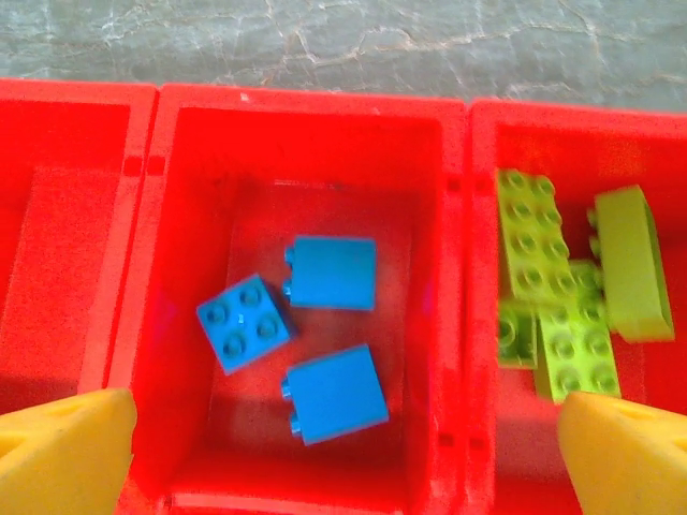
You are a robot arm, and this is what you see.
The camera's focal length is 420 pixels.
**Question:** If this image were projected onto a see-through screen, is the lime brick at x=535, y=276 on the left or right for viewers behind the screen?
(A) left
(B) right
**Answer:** A

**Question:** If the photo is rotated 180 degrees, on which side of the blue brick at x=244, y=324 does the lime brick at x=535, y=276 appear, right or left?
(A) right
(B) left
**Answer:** B

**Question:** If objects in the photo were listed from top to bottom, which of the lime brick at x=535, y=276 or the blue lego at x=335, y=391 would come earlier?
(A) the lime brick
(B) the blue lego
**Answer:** A

